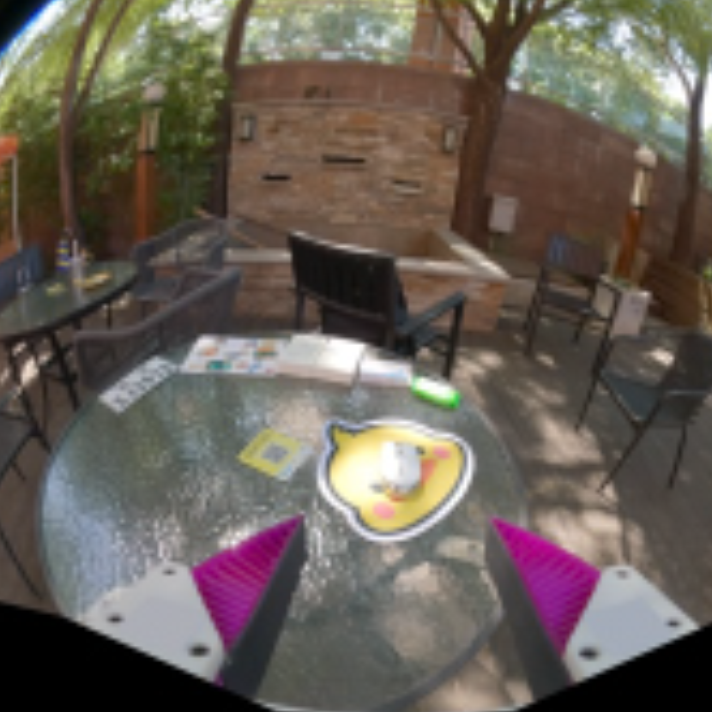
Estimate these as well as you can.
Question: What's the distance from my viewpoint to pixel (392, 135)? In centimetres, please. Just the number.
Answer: 361

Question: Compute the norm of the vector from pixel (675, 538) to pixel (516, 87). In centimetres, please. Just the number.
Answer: 474

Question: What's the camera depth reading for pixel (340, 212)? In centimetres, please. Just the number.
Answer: 404

